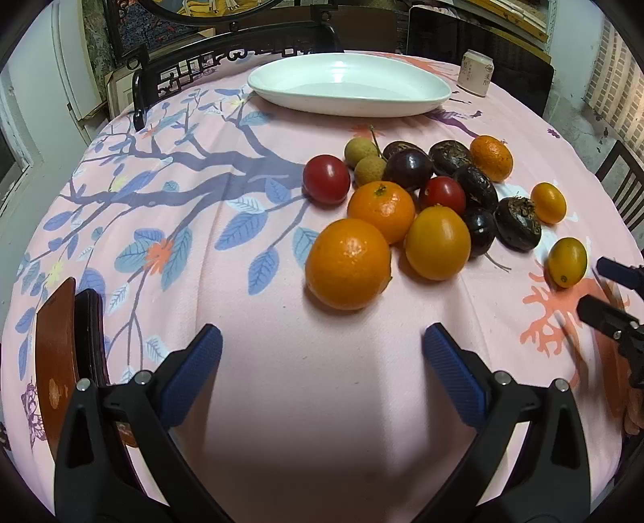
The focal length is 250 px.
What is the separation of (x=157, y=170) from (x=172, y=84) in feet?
0.845

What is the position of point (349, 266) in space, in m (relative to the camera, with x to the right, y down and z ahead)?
(0.011, 0.005, 0.096)

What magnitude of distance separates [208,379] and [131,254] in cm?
10.7

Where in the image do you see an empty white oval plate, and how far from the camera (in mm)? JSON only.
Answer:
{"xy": [350, 87], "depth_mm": 275}

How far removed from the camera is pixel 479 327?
0.111m

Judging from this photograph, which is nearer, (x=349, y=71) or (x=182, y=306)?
(x=182, y=306)

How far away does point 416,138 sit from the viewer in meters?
0.207

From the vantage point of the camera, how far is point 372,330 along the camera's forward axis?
4.46 inches

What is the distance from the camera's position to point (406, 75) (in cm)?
28.9

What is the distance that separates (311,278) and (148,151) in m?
0.255

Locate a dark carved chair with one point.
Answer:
(281, 37)

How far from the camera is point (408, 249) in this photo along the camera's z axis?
0.121 m

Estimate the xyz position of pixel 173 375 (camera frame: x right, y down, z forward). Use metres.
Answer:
(-0.051, 0.042, 0.067)

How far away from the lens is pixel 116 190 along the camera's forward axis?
0.588 ft

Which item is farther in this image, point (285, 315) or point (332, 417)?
point (285, 315)

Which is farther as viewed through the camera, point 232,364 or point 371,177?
point 371,177

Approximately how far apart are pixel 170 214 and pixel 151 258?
37 millimetres

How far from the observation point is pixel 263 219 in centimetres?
14.8

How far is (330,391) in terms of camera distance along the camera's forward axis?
0.320ft
